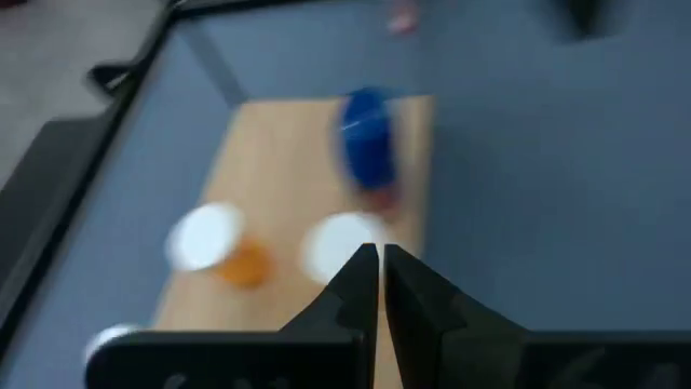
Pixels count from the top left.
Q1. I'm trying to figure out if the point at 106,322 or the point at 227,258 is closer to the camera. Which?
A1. the point at 227,258

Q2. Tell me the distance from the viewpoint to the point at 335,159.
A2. ~31.8 centimetres

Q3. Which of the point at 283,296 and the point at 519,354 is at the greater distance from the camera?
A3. the point at 283,296

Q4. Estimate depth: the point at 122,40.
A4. ~211.5 centimetres

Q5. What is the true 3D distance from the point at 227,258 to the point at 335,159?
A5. ~14.1 centimetres

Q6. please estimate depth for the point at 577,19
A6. ~17.0 centimetres

